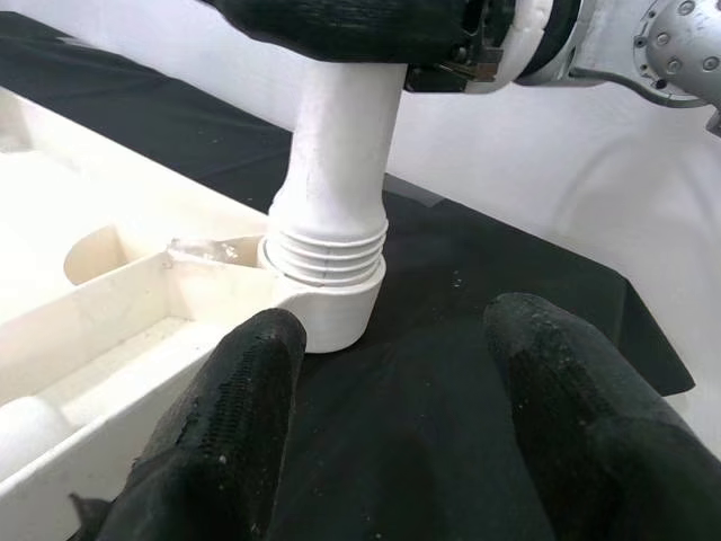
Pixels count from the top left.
Who's farther from the camera here, the surface at x=580, y=414 or the socket at x=327, y=282?
=> the socket at x=327, y=282
Who's farther from the camera here, the surface at x=229, y=408 or the surface at x=415, y=425?
=> the surface at x=415, y=425
Who's farther from the camera here, the surface at x=495, y=54 or the surface at x=702, y=223?
=> the surface at x=702, y=223
Who's farther from the camera here, the surface at x=63, y=171 or the surface at x=399, y=402?
=> the surface at x=63, y=171
Tell me the distance between the socket at x=327, y=282 and the surface at x=415, y=425. Answer in cm. Roughly is fine.
=> ~8 centimetres
